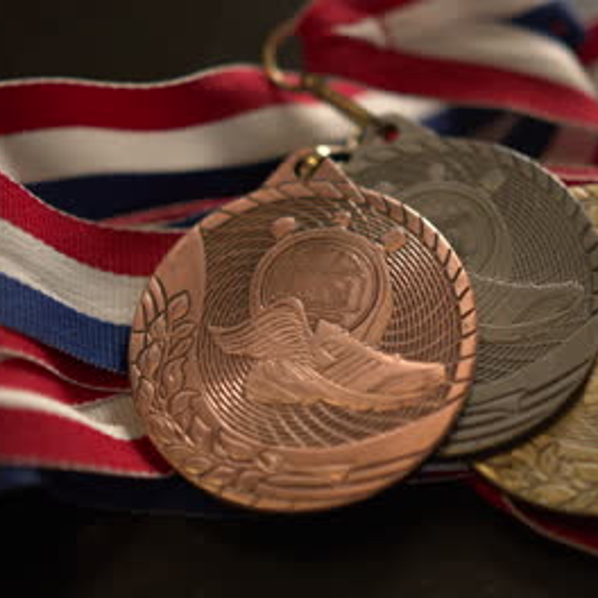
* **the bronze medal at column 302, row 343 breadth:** 4.9 cm
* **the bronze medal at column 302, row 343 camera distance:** 20.7 cm
